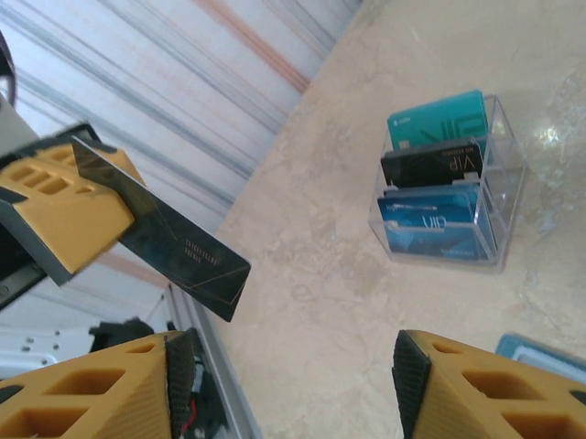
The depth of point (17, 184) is 14.9 centimetres.
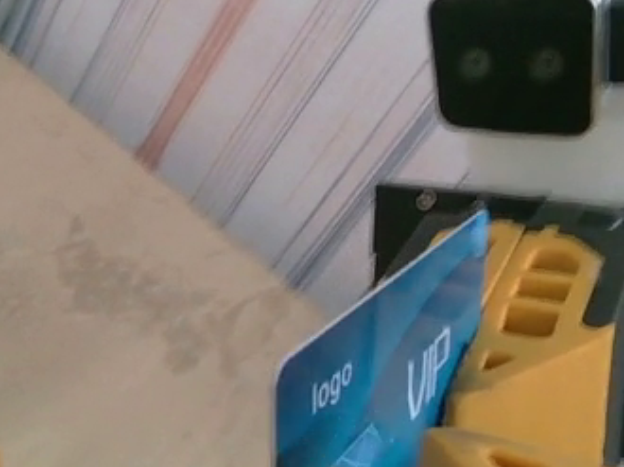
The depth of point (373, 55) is 74.0 centimetres.
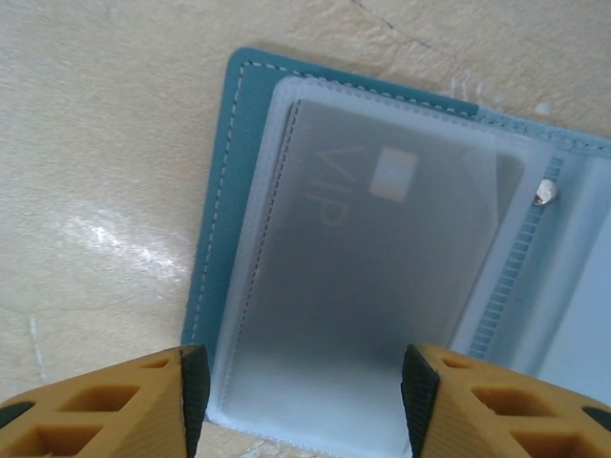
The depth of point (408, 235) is 9.0 centimetres.
